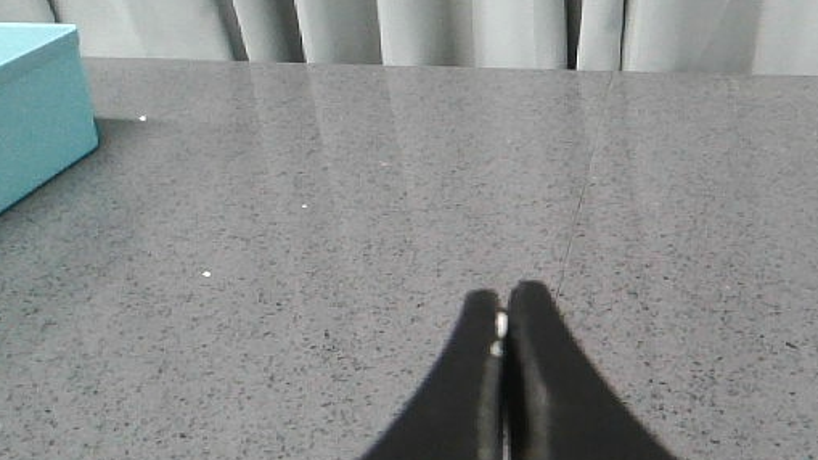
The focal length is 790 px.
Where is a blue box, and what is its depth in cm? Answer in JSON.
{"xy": [45, 131], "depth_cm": 59.6}
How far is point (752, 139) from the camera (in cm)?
60.1
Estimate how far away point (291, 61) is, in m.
0.847
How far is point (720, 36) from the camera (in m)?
0.725
